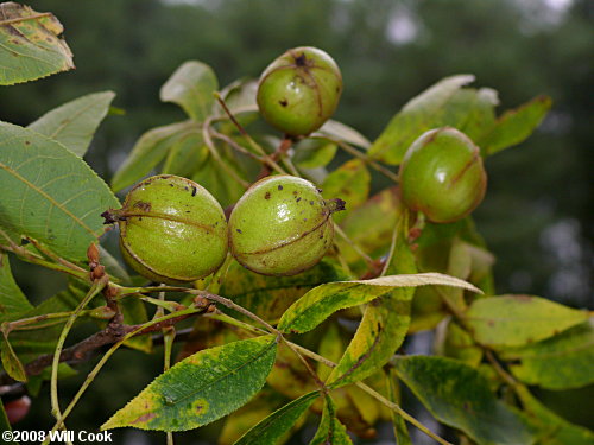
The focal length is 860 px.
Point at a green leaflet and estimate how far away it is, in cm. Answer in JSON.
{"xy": [354, 297], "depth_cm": 27.6}
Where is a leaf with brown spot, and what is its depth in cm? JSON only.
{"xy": [201, 387], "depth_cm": 26.4}
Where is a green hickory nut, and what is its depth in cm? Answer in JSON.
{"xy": [171, 229], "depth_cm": 27.6}
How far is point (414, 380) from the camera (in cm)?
34.4
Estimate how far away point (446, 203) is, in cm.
35.4
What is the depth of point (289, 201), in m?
0.282
